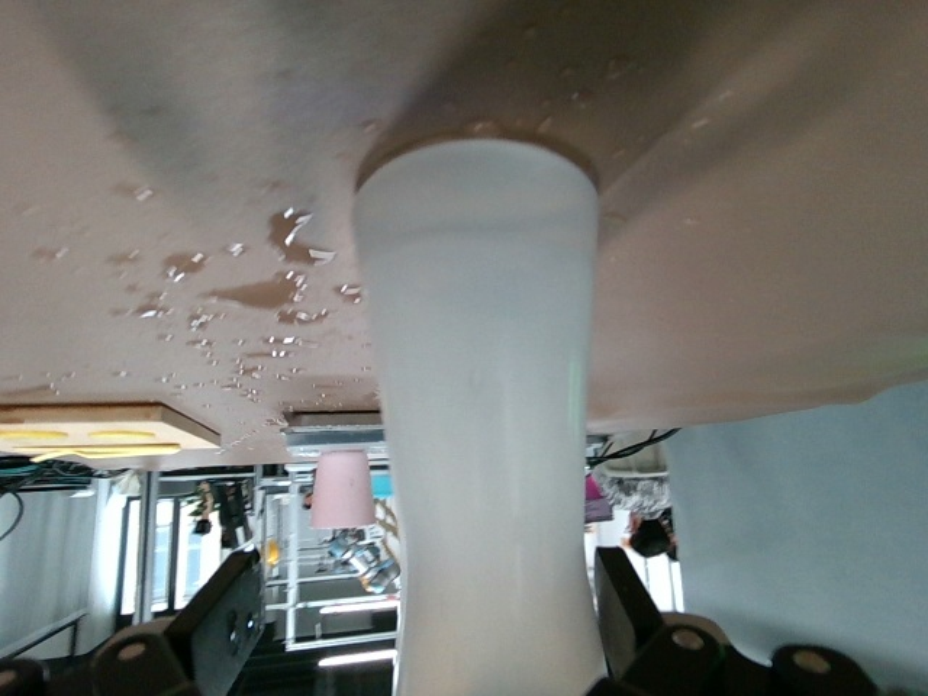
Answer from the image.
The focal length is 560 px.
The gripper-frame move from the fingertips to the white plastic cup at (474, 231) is zero inches to the right, four inches up and one inch back.
